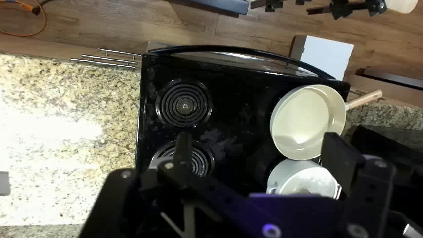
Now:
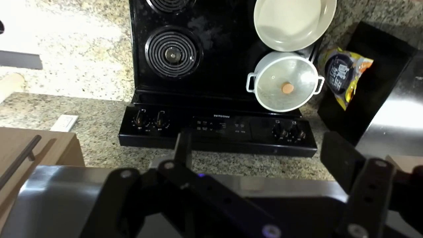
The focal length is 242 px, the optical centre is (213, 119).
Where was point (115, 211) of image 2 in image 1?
on the gripper
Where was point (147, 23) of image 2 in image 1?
[156, 138]
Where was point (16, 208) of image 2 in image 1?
out of view
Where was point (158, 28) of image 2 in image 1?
[168, 142]
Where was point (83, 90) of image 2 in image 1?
[61, 214]
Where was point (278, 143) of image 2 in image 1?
out of view
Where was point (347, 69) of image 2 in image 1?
hidden
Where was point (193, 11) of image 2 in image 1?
[207, 125]
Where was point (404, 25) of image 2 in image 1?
[392, 126]
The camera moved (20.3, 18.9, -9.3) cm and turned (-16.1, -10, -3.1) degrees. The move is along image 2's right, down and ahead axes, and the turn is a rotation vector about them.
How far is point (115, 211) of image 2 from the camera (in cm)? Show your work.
In image 1: it moves with the camera, so can't triangulate
Estimated depth ≈ 8.5 cm
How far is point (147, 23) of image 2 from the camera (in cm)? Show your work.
In image 1: (156, 138)
Lens distortion: small
Without the rotation = (156, 138) rotated by (16.1, 10, 3.1) degrees = (200, 68)
Parallax in x = 200 - 147 = 53 px
Pixels from centre = 200 - 213 = -13 px
Depth = (focal length × move right - pixels from centre × move ahead) / parallax = (242 × 20.3 - (-13) × (-9.3)) / 53 = (4912.6 - 120.9) / 53 = 4791.7 / 53 = 90.4 cm
